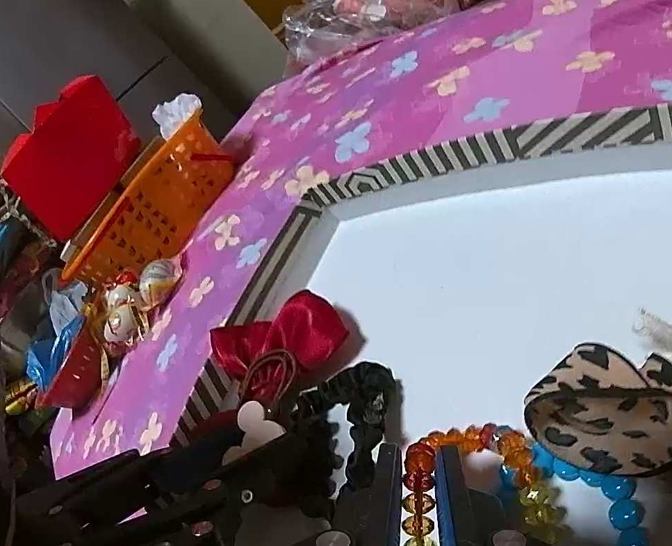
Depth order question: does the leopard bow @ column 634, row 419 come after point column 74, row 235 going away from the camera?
Nope
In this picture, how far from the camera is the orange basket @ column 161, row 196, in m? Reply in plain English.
In this image, the depth of the orange basket @ column 161, row 196 is roughly 0.571 m.
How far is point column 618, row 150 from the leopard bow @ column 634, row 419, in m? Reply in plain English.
A straight line from point column 618, row 150 to the leopard bow @ column 634, row 419 would be 0.139 m long.
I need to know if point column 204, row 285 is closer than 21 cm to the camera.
Nope
